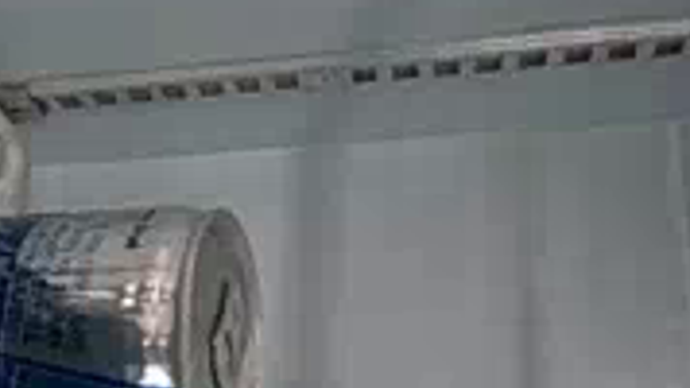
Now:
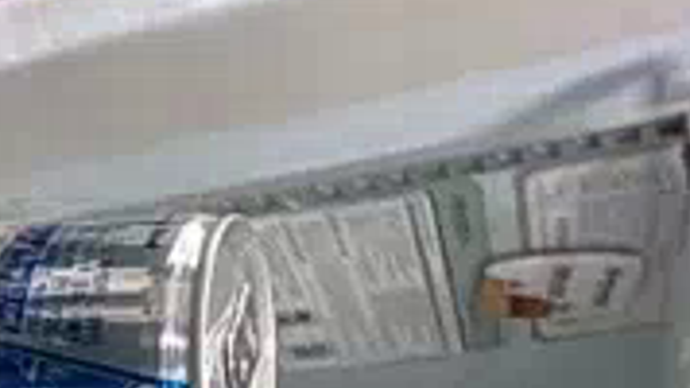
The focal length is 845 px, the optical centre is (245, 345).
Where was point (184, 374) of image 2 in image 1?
moved
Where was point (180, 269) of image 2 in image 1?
moved
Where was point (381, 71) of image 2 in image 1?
out of view
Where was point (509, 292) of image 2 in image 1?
out of view
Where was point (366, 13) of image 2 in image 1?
out of view
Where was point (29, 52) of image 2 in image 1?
out of view
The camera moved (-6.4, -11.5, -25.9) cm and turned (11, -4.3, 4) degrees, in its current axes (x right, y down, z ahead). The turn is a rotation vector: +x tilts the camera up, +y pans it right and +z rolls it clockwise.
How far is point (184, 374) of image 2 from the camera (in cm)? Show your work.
Same point in image 1: it moved, so can't triangulate
Depth by eye ≈ 13.6 cm
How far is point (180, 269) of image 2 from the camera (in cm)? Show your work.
Same point in image 1: it moved, so can't triangulate
Depth by eye ≈ 14.1 cm
